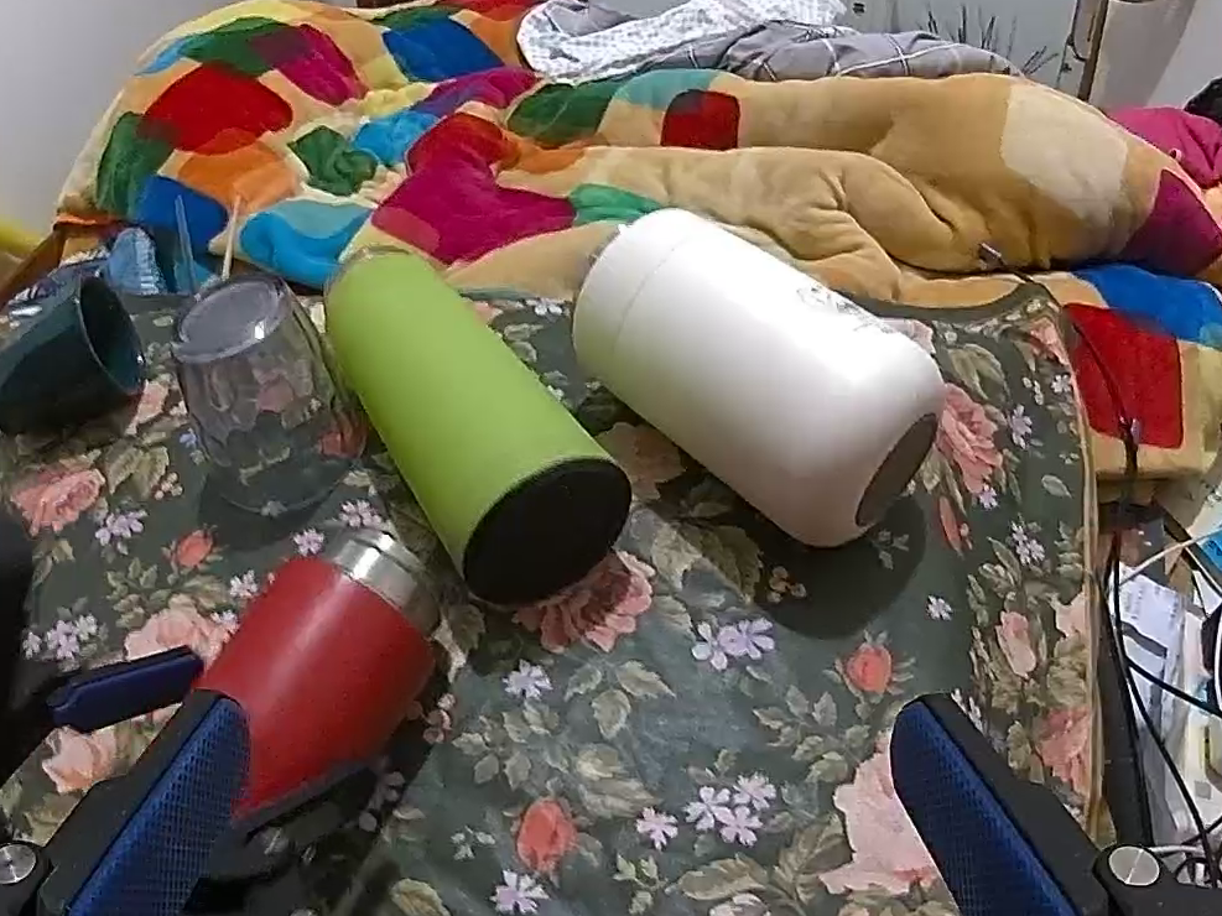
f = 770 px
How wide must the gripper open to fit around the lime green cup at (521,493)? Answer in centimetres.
6.2
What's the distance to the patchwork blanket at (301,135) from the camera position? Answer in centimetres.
75.9
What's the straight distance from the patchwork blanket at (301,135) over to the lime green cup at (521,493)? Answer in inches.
28.0
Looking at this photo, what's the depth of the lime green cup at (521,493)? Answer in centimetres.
24.0
